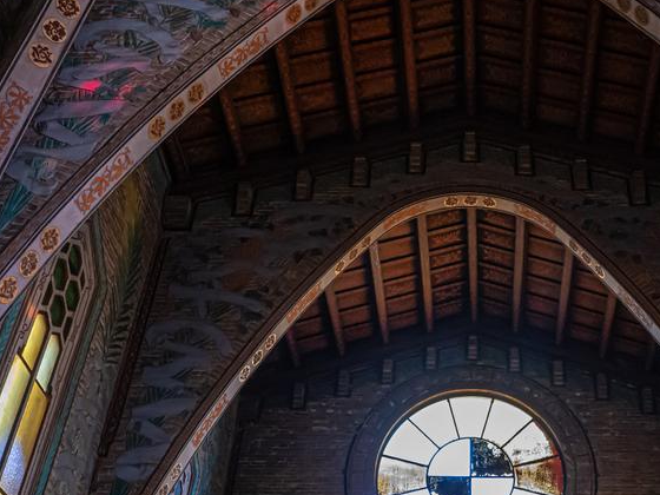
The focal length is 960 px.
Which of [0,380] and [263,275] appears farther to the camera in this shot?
[263,275]

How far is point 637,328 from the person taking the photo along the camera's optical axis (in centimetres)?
1471

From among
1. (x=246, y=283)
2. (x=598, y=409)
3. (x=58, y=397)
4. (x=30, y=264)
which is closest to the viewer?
(x=30, y=264)

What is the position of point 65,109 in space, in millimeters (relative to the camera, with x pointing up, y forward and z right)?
(1174, 8433, -2207)

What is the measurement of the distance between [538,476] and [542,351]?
7.17 ft

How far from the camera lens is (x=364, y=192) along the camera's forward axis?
12.4 m

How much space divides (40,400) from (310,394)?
701 centimetres

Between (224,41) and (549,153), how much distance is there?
16.9 ft

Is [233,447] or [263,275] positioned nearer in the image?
[263,275]

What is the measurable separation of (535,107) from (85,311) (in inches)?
242

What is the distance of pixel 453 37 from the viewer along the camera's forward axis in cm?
1195

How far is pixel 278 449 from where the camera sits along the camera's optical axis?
15.7 m

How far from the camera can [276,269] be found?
1186cm

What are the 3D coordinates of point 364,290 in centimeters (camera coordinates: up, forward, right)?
(-68, 1526, 57)

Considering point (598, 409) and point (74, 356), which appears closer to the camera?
point (74, 356)

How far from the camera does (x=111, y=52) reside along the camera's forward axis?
352 inches

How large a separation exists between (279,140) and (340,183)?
3.30 feet

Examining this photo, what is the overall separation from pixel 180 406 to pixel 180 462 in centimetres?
62

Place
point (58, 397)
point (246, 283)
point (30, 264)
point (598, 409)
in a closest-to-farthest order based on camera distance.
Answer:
point (30, 264) → point (58, 397) → point (246, 283) → point (598, 409)

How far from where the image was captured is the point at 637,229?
11.6 meters

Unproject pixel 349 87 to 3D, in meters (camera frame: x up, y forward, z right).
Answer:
(2.01, 12.05, 0.26)

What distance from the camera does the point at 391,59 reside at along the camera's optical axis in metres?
12.1

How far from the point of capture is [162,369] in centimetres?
1114
